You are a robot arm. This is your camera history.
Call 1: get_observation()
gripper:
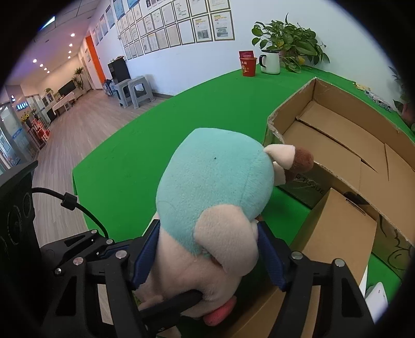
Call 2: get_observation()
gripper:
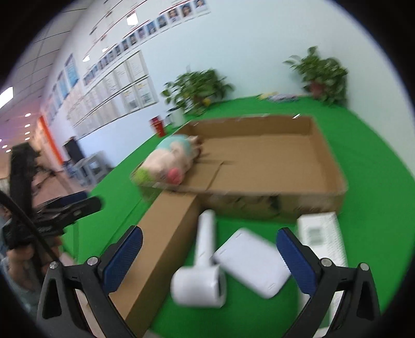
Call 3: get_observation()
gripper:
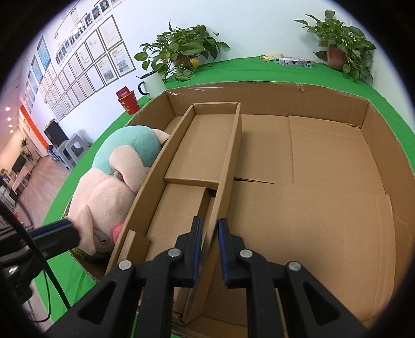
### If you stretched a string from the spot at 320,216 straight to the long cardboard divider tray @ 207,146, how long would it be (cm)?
Close to 15.1 cm.

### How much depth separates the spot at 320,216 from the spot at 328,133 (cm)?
Depth difference is 6.3 cm.

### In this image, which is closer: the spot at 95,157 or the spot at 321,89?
The spot at 95,157 sits closer.

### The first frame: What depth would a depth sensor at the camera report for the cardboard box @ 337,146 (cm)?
Roughly 21.9 cm.

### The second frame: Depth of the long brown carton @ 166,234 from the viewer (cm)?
The long brown carton @ 166,234 sits about 20.4 cm away.

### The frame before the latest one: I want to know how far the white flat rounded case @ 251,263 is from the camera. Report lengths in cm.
I'd estimate 17.8 cm.

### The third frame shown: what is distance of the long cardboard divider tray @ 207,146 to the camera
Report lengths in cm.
The camera is 18.4 cm from the long cardboard divider tray @ 207,146.

